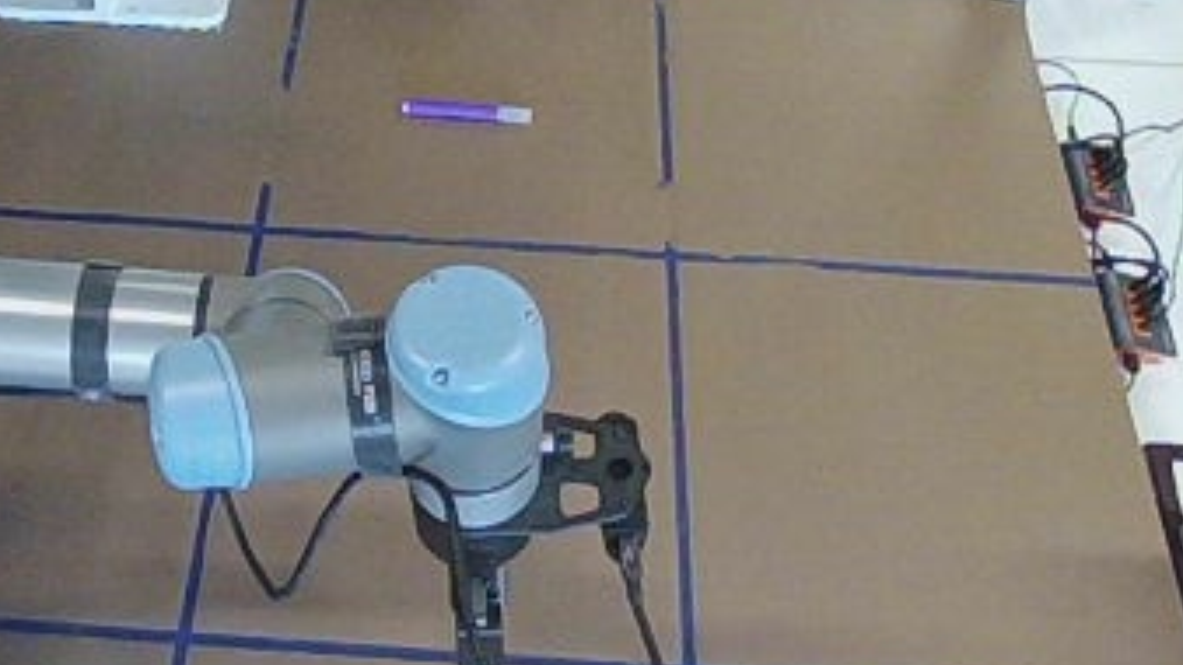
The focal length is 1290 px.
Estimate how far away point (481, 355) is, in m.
0.60
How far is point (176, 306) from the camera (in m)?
0.74
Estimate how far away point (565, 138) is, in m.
1.32
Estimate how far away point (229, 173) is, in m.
1.30
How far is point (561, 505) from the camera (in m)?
0.72
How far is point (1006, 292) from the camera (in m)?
1.22
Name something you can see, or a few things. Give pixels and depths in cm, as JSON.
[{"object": "purple highlighter pen", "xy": [502, 113], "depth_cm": 134.0}]
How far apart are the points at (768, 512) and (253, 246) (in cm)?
53.1
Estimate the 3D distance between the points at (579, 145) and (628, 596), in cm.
47.5
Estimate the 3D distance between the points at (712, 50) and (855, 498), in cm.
53.1
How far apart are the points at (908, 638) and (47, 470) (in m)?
0.72
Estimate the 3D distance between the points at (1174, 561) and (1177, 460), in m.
0.12
